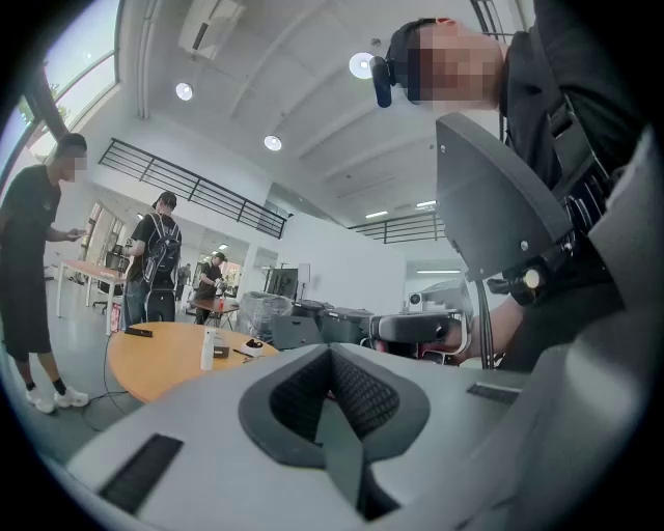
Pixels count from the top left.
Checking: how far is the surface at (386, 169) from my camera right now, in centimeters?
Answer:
647.7 centimeters
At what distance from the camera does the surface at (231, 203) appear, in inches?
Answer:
209.1 inches
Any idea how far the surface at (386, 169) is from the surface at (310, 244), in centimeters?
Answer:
516.2 centimeters
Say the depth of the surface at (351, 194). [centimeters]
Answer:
854.4 centimeters
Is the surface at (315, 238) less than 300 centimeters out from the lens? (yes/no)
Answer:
No
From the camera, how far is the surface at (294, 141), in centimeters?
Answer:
576.3 centimeters
